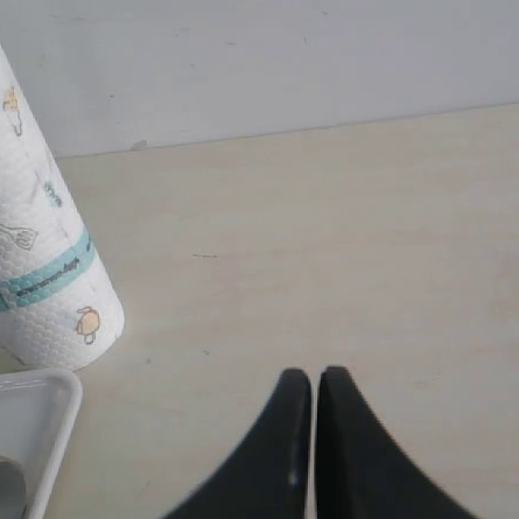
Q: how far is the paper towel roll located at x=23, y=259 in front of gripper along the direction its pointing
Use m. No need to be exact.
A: 0.22 m.
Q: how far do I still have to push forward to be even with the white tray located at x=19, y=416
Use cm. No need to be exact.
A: 21 cm.
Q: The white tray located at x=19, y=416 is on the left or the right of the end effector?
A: Left.
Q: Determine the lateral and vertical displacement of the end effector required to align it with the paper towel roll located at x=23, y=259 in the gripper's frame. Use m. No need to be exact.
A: 0.17 m to the left, then 0.05 m down.
